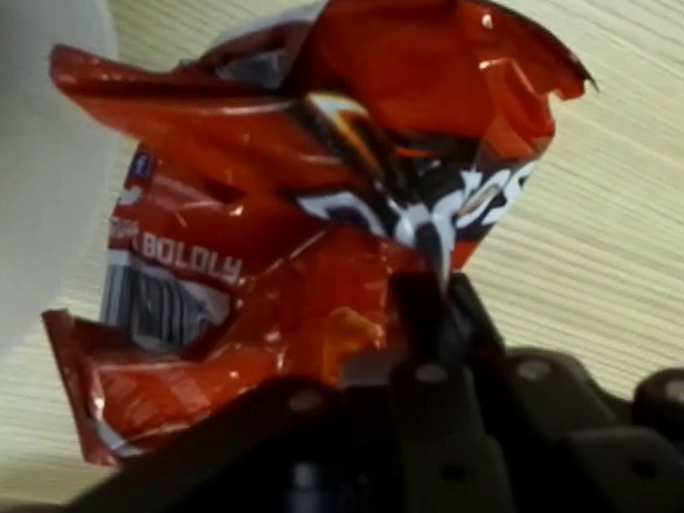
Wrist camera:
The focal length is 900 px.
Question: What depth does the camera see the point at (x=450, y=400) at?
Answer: 11.5 cm

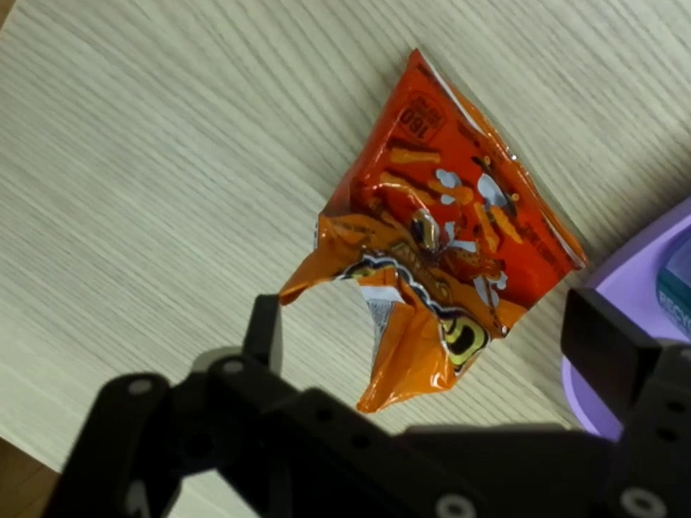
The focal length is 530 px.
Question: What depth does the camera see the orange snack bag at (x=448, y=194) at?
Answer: 19.8 cm

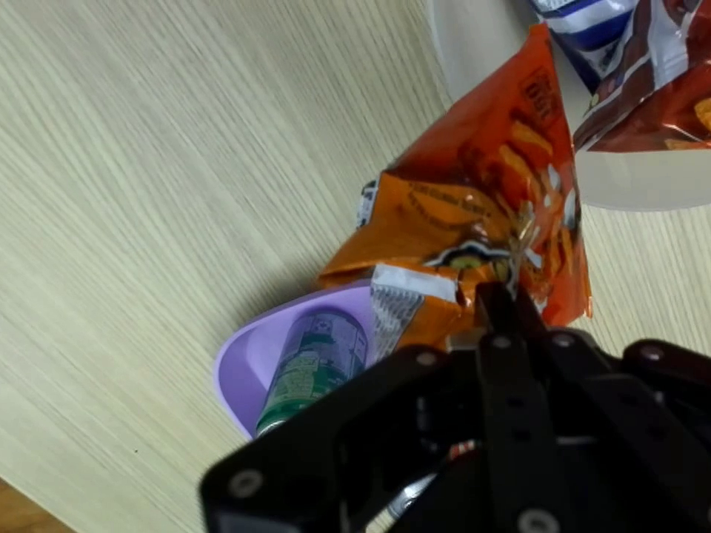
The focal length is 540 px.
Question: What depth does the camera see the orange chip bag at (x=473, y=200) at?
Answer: 14.8 cm

